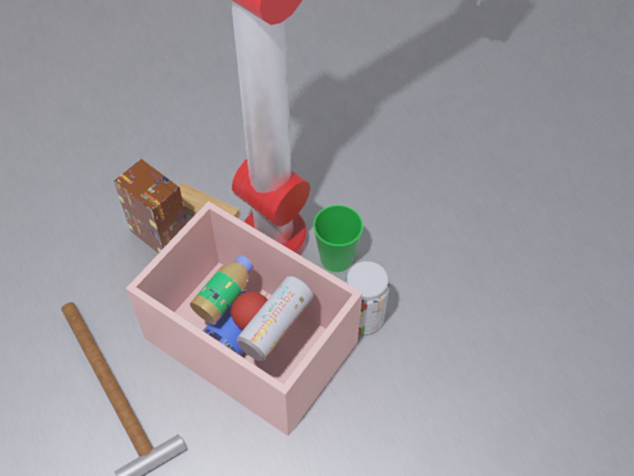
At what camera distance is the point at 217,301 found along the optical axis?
1272 millimetres

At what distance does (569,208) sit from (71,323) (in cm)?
92.4

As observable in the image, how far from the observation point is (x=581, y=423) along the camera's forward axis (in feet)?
4.322

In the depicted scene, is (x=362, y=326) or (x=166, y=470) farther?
(x=362, y=326)

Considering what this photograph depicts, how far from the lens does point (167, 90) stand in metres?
1.709

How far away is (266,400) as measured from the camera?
48.53 inches

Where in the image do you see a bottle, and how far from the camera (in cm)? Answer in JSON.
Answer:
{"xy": [222, 290], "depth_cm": 127.9}

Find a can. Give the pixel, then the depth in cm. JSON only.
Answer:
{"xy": [275, 318], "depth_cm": 123.2}

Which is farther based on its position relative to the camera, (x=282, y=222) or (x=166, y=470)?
(x=282, y=222)

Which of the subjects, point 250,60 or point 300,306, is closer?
point 250,60

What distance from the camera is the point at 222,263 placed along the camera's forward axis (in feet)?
4.822

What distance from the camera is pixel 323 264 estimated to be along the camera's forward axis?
146.7 cm

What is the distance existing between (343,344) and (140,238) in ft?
1.460

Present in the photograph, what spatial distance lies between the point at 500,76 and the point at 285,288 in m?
0.767

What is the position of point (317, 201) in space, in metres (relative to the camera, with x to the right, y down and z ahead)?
(0.001, -0.068, 1.555)

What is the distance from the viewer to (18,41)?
178.7 cm

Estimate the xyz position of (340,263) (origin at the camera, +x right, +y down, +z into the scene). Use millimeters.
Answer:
(41, 44, 1437)

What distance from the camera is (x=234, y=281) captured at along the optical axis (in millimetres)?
1290

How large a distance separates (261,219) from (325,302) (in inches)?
7.39
